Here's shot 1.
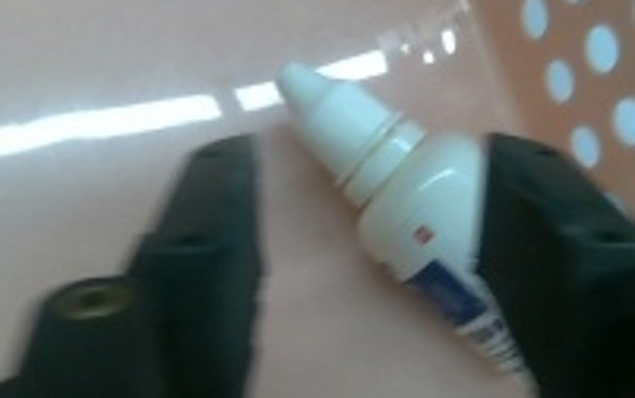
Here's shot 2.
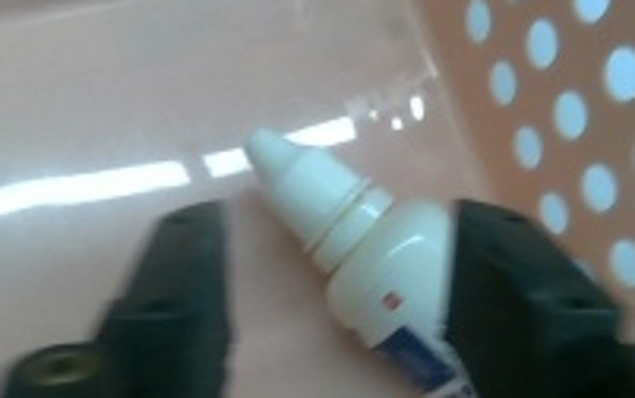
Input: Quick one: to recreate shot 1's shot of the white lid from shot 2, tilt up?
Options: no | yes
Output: no
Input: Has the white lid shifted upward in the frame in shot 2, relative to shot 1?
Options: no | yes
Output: no
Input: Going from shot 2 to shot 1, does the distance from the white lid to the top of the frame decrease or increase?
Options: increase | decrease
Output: decrease
